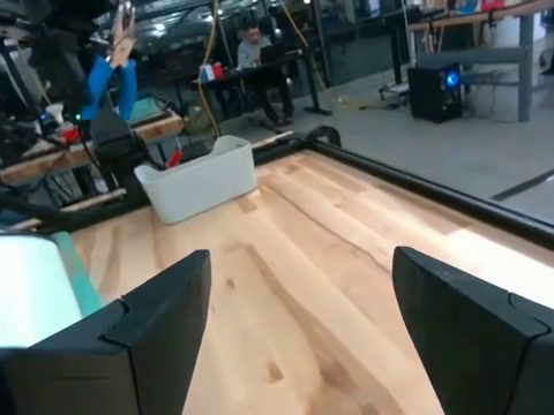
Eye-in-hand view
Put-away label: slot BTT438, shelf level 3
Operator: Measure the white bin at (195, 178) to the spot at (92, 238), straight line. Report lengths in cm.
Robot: 22.3 centimeters
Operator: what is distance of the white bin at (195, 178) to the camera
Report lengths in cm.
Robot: 60.1 centimeters
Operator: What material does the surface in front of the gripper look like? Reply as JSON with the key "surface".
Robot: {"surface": "wood"}
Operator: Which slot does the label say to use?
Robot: Slot BTT438
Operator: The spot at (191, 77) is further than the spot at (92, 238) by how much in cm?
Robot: 399.9 centimeters
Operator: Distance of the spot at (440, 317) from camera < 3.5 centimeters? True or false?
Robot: false
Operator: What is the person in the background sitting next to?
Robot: A dark table or desk
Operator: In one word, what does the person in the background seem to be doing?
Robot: Sitting
